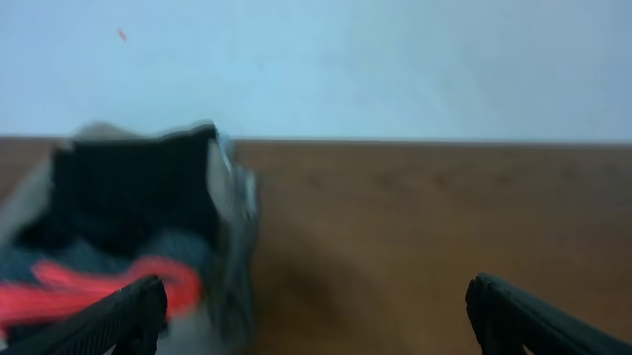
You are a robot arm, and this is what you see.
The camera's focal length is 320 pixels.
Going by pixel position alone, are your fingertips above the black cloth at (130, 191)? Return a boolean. False.
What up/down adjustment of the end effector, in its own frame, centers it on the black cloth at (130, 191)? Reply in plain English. The up/down offset of the black cloth at (130, 191) from the tool axis, in the gripper frame, is 3.3 in down.
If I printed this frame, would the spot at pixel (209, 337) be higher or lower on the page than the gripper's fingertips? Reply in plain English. The spot at pixel (209, 337) is lower in the frame.
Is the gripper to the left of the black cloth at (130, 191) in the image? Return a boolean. False
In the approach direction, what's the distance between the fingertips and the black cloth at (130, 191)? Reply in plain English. Measured along the approach axis, the fingertips are short of the black cloth at (130, 191) by 8.4 in.
